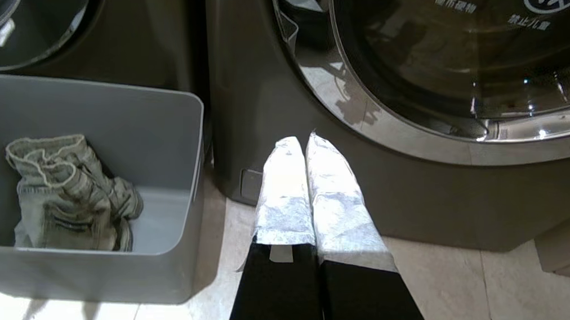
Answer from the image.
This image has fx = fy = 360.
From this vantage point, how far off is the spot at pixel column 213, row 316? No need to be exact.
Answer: Looks like 71 cm.
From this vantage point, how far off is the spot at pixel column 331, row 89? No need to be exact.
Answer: Looks like 45 cm.
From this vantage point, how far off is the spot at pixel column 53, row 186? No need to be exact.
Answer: Looks like 59 cm.
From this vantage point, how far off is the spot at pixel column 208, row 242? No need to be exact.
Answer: Looks like 78 cm.
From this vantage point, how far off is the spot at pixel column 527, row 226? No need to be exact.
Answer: Looks like 74 cm.
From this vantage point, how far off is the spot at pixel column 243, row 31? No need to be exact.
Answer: Looks like 42 cm.
